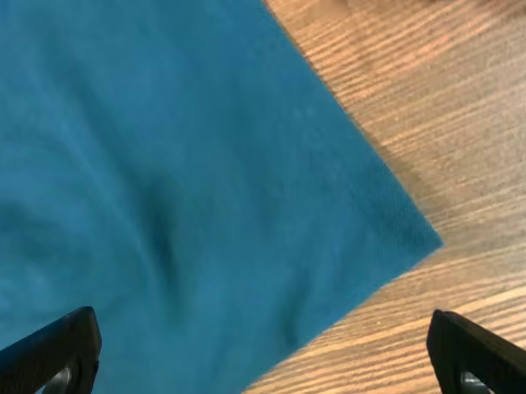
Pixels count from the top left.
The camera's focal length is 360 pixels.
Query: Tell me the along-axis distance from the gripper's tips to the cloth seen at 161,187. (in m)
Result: 0.129 m
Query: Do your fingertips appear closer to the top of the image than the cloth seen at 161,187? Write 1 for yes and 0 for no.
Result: 0
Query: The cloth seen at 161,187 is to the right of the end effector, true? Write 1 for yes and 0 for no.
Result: 0
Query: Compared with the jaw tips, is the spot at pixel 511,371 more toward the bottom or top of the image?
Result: bottom
